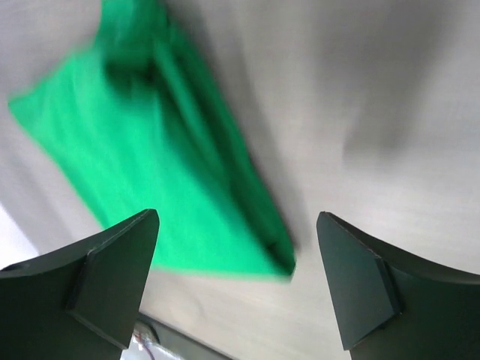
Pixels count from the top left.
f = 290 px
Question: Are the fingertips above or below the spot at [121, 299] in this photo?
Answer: above

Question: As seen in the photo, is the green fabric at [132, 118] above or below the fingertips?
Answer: above

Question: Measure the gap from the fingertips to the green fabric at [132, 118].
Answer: 10.2 centimeters

